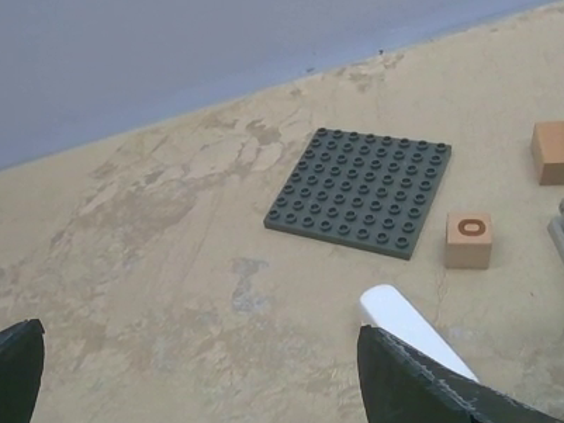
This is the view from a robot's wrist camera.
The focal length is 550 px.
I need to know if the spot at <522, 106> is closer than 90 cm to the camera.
yes

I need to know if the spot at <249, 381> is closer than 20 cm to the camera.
no

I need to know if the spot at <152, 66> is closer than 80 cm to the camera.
yes

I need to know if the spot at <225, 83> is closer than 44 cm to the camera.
no

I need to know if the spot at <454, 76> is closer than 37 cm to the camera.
no

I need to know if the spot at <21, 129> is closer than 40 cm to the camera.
no

